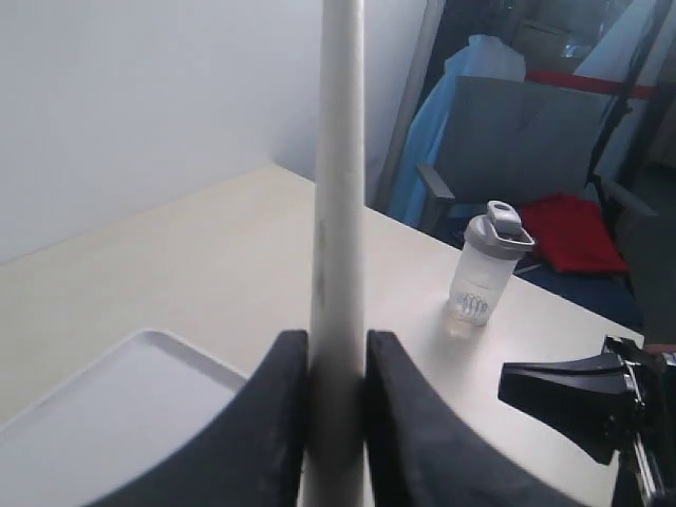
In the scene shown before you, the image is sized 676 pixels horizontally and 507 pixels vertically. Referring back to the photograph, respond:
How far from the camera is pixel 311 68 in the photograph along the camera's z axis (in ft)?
3.30

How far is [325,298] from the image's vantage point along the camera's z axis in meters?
0.11

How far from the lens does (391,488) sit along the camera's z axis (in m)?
0.08

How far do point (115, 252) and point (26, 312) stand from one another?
0.14 metres

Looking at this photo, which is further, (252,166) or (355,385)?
(252,166)

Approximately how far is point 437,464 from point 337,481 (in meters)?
0.04

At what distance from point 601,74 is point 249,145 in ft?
4.91

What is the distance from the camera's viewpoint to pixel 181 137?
2.634 feet

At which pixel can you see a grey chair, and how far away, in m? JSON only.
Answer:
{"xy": [528, 127], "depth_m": 1.699}

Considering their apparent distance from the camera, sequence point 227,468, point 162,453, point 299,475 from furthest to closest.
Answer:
point 162,453 > point 299,475 > point 227,468

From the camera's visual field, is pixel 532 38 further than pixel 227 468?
Yes

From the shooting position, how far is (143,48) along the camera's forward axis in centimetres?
67.8

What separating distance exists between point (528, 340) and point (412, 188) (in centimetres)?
93.4

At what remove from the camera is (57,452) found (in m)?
0.45

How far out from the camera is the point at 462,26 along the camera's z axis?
78.36 inches

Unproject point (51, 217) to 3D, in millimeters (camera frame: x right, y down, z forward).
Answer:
(-366, -16, 674)

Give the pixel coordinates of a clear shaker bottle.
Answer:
(481, 276)

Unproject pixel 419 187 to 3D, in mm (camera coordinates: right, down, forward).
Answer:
(257, -131, 1602)

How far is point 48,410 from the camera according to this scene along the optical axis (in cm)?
48.1
